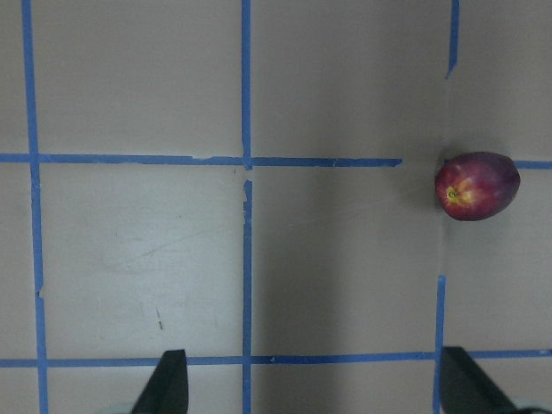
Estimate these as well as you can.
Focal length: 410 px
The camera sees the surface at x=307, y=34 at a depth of 47.5 cm.
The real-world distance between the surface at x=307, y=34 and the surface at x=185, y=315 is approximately 35.8 cm.
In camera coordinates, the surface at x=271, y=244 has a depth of 49.3 cm.
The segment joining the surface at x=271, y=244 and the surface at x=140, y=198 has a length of 16.1 cm.
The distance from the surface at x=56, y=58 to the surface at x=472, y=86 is 47.9 cm.
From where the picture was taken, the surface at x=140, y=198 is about 47.9 cm away.
